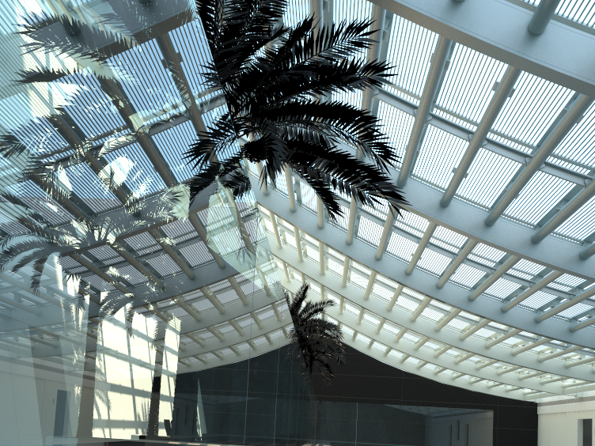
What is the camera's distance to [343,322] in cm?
3194

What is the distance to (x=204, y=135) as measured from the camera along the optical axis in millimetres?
2960

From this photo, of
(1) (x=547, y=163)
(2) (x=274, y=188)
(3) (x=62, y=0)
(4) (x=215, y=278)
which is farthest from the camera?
(2) (x=274, y=188)

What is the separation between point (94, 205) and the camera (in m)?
1.61

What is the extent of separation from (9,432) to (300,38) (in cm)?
660

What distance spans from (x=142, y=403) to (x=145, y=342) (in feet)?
0.61

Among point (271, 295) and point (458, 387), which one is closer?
point (271, 295)

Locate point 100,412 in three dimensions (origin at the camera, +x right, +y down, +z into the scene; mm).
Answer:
(-486, 462, 1632)

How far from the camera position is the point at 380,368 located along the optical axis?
124 feet

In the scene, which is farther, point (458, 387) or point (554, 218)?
point (458, 387)

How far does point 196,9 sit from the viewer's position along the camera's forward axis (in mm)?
2770

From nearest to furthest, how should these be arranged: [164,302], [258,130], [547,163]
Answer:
[164,302]
[258,130]
[547,163]

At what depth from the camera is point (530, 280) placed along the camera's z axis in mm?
16907

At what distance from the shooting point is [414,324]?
84.4 ft

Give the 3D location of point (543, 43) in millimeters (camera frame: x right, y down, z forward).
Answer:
(2767, -1968, 8461)

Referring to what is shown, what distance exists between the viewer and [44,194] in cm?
133

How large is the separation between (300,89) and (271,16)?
43.3 inches

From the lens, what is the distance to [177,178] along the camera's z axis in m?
2.47

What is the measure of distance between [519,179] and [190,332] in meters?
10.0

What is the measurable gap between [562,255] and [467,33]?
687 centimetres

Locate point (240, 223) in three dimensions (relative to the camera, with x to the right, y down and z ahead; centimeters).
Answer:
(-34, 1, 415)

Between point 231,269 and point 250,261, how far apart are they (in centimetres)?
87

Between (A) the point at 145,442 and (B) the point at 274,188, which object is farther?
(B) the point at 274,188
